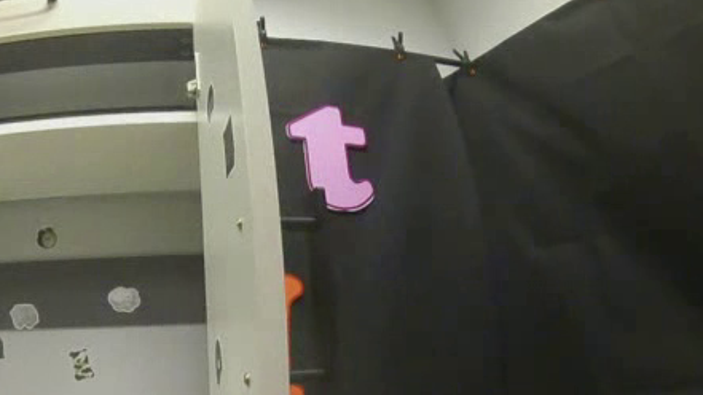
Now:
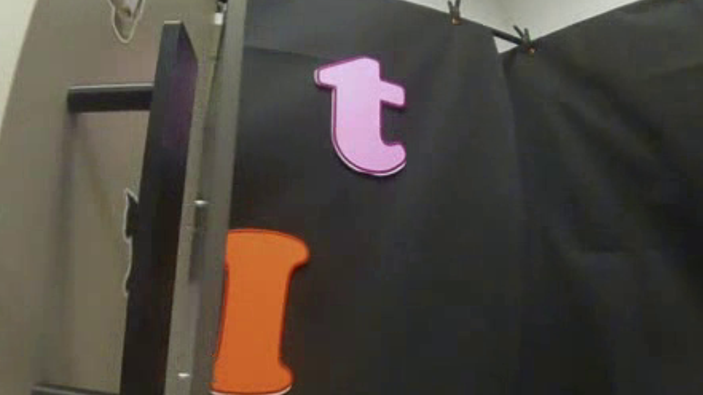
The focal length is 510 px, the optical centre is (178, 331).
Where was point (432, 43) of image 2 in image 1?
[384, 81]
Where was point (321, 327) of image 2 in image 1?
[327, 348]
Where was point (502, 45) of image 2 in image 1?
[445, 70]
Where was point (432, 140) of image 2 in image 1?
[395, 171]
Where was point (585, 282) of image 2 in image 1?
[547, 275]
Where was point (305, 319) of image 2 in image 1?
[313, 342]
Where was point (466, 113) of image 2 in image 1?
[421, 142]
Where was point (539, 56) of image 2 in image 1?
[479, 76]
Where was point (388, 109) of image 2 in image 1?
[352, 150]
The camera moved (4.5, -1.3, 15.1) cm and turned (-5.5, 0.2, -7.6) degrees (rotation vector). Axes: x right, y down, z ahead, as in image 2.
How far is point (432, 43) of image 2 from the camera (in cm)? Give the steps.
Match in image 1: (384, 81)
Lens distortion: too large to triangulate
Estimated depth ≈ 89.0 cm
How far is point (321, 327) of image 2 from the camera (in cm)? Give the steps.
Match in image 1: (327, 348)
Lens distortion: small
Without the rotation = (327, 348) rotated by (5.5, -0.2, 7.6) degrees = (325, 319)
Disparity in y = 319 - 327 = -8 px, too small to triangulate
Estimated depth ≈ 87.4 cm
